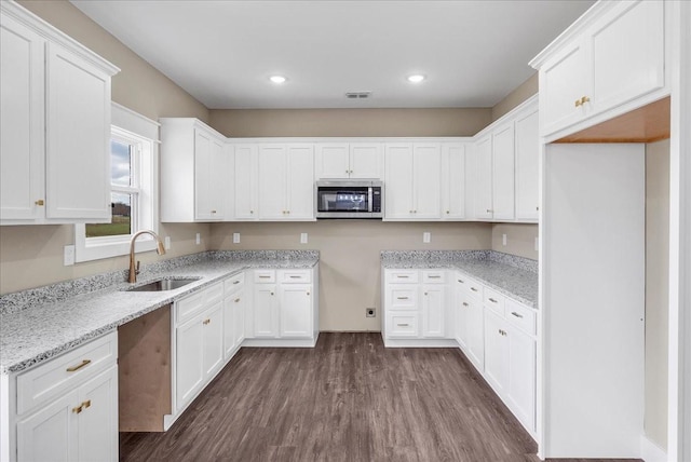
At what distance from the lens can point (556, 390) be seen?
6.50 ft

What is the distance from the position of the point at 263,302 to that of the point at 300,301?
0.41 meters

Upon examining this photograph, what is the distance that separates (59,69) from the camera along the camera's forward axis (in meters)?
1.68

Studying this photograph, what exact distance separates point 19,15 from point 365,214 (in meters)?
3.05

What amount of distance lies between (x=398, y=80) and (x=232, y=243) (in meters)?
2.78

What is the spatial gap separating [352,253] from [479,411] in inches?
89.4

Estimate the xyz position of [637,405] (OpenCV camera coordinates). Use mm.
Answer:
(1707, 1019, 1960)

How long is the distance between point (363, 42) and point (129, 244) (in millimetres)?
2483

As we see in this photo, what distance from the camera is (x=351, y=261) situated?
4.30m

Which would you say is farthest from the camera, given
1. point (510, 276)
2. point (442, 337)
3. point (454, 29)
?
point (442, 337)

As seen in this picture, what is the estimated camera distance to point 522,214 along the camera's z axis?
2.84m

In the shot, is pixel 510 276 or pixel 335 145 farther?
pixel 335 145

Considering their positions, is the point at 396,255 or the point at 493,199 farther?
the point at 396,255

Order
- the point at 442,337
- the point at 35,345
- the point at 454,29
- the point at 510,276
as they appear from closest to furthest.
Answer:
1. the point at 35,345
2. the point at 454,29
3. the point at 510,276
4. the point at 442,337

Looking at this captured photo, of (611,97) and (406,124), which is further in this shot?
(406,124)

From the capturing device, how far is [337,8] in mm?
2229

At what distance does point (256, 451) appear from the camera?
2.09 metres

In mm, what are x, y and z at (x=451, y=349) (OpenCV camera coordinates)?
(1187, 1320, 3744)

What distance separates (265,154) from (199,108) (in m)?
0.98

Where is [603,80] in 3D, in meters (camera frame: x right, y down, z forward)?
(1.15, -0.67, 1.49)

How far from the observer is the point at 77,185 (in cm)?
180

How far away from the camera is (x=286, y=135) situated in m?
4.30

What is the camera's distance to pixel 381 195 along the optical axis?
12.8 feet
